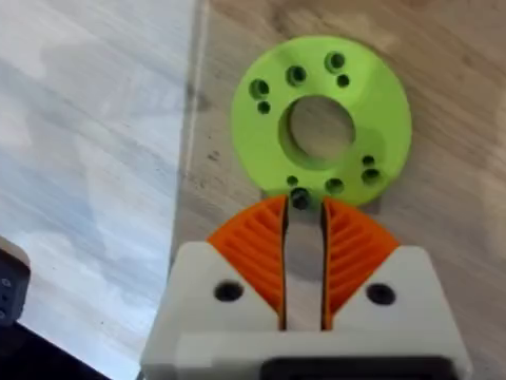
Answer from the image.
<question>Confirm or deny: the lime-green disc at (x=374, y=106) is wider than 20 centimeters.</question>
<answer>no</answer>
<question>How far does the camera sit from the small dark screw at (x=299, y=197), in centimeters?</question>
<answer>~20.0 centimeters</answer>
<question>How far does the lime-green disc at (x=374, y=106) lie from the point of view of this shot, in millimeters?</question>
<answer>~186 millimeters</answer>
